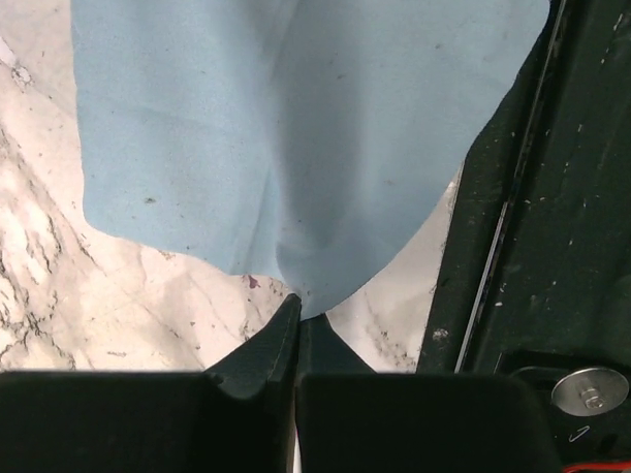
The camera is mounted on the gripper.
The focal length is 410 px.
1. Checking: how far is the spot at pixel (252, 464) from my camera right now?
~2.2 inches
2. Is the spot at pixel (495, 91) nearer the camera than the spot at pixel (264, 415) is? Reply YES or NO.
NO
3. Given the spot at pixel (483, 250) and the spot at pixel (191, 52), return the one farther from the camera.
the spot at pixel (483, 250)
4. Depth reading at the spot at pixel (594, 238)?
~5.6 inches
